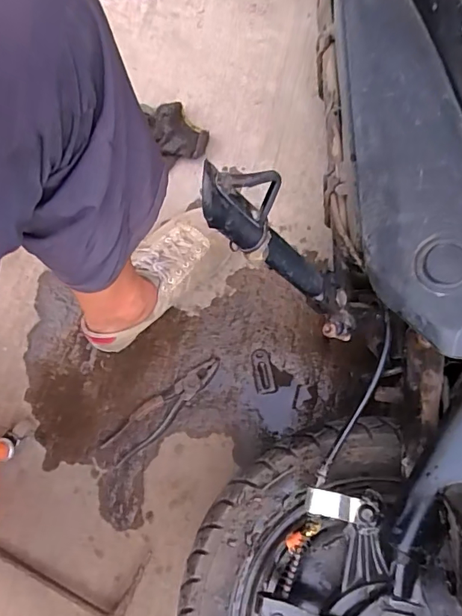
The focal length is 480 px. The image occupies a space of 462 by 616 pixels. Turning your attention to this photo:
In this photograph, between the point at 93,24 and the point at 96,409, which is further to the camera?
the point at 96,409

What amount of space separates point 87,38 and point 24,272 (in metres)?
0.53

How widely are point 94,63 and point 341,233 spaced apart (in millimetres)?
307

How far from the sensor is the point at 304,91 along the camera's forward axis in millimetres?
802

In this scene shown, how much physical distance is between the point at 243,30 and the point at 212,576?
830 millimetres

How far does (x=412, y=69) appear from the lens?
447 millimetres

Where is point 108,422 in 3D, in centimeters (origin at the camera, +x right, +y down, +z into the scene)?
(-17.2, 16.1, 67.5)

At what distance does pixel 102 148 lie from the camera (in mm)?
313

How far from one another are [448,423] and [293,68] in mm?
670

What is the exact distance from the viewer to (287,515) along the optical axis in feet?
1.48

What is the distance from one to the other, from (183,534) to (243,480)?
9.17 inches

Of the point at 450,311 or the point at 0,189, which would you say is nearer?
the point at 0,189

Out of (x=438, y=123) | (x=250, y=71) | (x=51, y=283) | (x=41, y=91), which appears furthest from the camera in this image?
(x=250, y=71)

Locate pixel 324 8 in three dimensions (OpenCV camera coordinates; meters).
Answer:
(0.122, -0.392, 0.629)

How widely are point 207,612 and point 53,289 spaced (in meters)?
0.48

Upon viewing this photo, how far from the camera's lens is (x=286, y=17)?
2.752 ft

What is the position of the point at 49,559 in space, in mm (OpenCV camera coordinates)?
(-240, 333, 637)

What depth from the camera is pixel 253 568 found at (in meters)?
0.45

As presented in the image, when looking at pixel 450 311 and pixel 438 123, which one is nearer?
pixel 450 311

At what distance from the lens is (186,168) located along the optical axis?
29.96 inches

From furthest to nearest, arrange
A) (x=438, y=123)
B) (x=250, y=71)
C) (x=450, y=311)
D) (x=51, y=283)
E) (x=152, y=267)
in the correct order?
(x=250, y=71) > (x=51, y=283) > (x=152, y=267) > (x=438, y=123) > (x=450, y=311)

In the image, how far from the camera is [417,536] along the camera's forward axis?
34.4cm

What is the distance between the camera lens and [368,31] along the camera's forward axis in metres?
0.49
